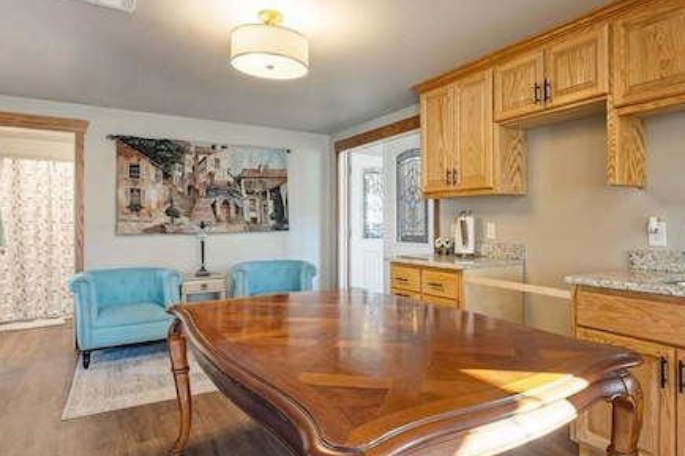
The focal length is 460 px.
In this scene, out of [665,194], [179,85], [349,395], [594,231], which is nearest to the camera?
[349,395]

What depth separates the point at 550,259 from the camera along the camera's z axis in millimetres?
2906

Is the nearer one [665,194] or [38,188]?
[665,194]

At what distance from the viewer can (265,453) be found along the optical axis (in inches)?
94.3

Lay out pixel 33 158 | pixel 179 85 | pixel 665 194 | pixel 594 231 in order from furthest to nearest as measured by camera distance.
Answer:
pixel 33 158 → pixel 179 85 → pixel 594 231 → pixel 665 194

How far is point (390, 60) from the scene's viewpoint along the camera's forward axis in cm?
314

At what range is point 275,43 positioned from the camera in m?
2.32

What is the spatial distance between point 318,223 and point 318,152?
883mm

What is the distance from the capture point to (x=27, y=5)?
102 inches

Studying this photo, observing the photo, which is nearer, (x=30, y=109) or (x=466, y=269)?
(x=466, y=269)

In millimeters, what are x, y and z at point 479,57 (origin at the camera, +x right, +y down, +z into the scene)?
(922, -1142, 3005)

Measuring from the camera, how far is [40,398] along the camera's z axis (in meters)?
3.33

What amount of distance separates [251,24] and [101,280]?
305 cm

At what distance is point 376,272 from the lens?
6.09m

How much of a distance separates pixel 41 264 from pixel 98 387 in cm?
311

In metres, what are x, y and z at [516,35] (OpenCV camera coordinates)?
(1.04, -1.14, 2.63)

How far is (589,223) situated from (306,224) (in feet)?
12.1

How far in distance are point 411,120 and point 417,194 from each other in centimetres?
124

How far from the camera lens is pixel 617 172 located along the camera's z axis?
7.23 feet

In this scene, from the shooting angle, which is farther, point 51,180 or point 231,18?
point 51,180

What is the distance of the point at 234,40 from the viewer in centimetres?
239

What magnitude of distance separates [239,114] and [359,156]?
1664mm

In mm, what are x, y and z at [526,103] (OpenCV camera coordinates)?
(1127, -761, 2700)
